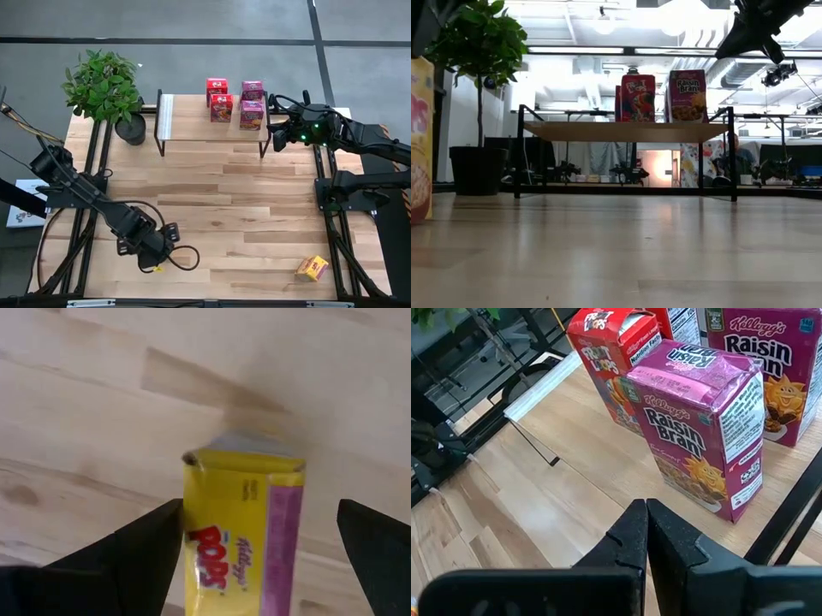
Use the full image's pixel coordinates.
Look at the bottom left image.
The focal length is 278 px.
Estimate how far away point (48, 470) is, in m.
0.241
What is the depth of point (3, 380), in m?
0.229
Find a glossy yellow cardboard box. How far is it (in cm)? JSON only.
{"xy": [240, 534], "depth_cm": 9.1}
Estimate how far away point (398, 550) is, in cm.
7.3
